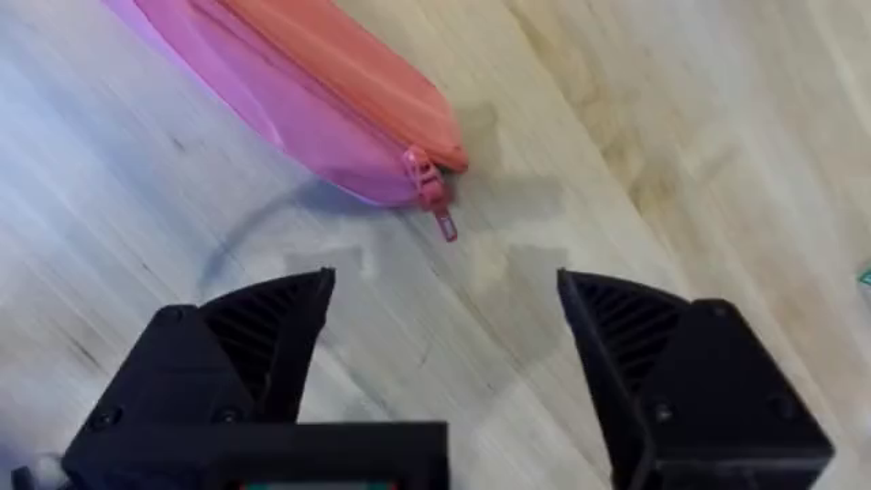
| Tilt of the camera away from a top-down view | 13 deg |
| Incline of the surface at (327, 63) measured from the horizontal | 38 deg |
